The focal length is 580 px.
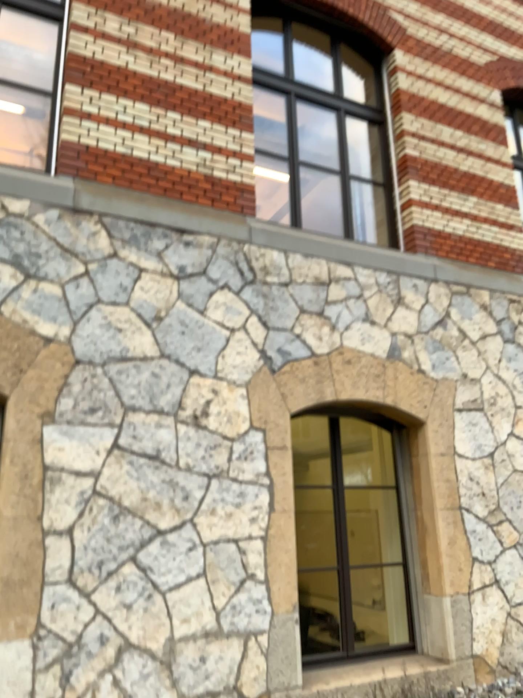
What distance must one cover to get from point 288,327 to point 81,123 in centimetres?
222

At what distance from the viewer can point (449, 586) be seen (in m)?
4.57

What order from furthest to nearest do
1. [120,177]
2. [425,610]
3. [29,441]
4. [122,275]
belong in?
1. [425,610]
2. [120,177]
3. [122,275]
4. [29,441]

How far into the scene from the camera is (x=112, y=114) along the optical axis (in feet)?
14.9

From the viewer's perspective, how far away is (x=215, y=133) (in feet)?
16.1

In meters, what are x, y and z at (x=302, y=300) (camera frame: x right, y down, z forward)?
(0.34, -0.34, 4.72)

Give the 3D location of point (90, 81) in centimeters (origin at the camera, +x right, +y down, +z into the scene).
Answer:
(-132, -201, 452)

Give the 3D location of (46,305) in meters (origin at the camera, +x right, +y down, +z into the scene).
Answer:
(-1.39, -0.23, 3.78)

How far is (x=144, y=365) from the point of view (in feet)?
13.0

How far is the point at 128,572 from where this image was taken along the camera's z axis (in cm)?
357

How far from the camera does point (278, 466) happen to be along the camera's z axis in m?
4.20

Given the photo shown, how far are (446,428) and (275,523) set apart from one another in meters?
1.80

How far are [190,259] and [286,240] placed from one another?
2.96 ft

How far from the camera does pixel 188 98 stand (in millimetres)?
4855

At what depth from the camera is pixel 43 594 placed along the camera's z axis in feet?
10.9

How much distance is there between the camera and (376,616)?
15.7 ft

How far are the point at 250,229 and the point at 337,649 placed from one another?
340 centimetres

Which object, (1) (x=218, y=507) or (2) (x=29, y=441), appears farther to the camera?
(1) (x=218, y=507)

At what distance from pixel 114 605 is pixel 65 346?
1.62m

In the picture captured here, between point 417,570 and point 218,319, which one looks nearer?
point 218,319

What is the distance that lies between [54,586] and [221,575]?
1.04m

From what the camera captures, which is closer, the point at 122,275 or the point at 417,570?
the point at 122,275

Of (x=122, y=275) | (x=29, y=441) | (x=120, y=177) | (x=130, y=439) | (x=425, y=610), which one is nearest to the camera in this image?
(x=29, y=441)
